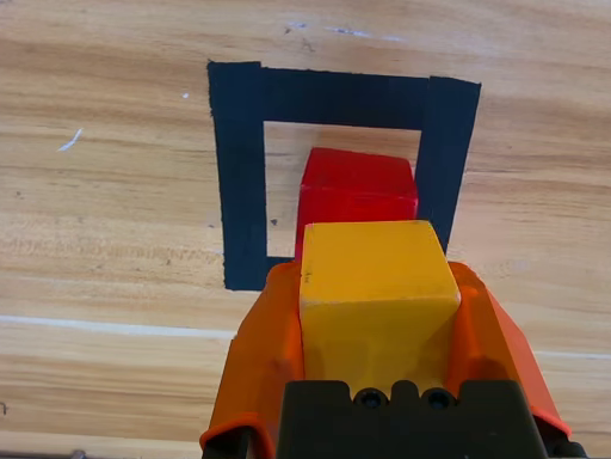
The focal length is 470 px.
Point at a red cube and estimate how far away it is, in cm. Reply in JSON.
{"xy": [356, 187], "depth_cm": 15.5}
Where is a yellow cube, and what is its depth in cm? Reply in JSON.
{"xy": [375, 293], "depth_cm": 11.6}
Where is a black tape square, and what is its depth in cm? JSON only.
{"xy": [240, 172], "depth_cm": 19.5}
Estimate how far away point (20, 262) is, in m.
0.220
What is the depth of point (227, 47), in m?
0.170
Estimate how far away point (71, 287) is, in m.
0.227
